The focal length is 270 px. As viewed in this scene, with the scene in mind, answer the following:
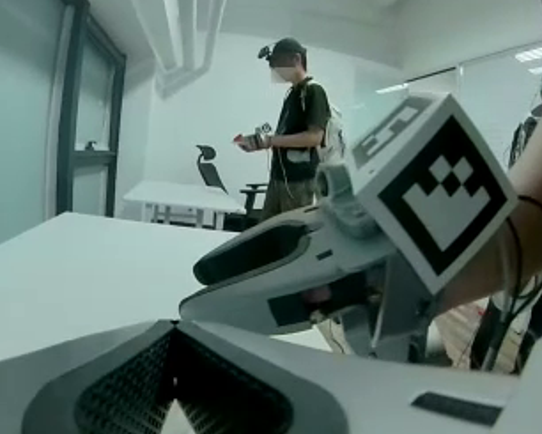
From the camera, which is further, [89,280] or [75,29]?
[75,29]

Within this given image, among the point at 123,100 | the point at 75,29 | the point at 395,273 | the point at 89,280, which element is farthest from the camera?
the point at 123,100

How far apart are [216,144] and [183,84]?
0.835 metres

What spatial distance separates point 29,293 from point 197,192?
138.5 centimetres

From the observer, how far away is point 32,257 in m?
0.378

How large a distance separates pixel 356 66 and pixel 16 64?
3.798 m

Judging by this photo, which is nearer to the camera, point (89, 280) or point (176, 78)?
point (89, 280)

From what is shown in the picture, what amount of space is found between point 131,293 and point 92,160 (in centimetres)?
161.6

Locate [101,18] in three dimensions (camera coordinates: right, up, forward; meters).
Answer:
(-0.914, 1.200, 1.120)

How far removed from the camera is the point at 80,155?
1286 millimetres

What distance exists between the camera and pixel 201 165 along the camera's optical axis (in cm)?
247.6

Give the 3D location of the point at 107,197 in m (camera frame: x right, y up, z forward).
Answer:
(-1.369, 0.155, 1.973)

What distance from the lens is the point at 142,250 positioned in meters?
0.566

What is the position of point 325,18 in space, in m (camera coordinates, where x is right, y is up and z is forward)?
(0.881, 2.571, 3.184)

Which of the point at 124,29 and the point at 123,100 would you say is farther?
the point at 123,100

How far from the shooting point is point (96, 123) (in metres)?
1.586

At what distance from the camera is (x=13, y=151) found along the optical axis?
71.6 centimetres

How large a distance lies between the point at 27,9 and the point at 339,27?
12.127 ft

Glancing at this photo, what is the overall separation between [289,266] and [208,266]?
8.6 cm

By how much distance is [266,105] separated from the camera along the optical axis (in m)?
3.156

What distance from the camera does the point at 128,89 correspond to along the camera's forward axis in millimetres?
1819

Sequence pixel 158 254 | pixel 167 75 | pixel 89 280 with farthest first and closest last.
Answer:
pixel 167 75
pixel 158 254
pixel 89 280

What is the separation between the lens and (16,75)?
0.640 metres
